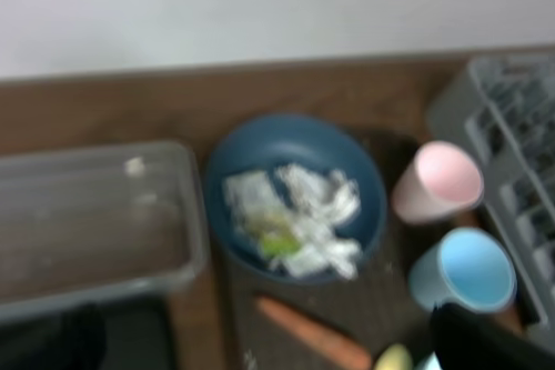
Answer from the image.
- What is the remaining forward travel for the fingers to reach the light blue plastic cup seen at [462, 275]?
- about 0.239 metres
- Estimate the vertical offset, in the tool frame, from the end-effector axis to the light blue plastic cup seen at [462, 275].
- down: 0.178 metres
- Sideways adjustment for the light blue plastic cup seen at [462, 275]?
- right: 0.212 metres
